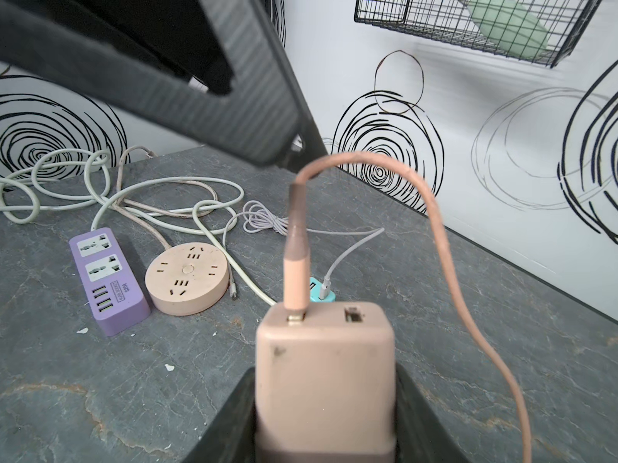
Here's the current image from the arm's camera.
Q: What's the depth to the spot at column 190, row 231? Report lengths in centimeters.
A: about 43.9 cm
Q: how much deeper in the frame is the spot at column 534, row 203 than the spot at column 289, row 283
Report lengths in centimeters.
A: about 37.4 cm
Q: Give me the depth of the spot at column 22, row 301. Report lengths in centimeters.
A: about 34.0 cm
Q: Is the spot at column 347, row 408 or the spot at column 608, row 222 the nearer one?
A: the spot at column 347, row 408
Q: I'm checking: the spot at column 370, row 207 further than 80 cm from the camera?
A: no
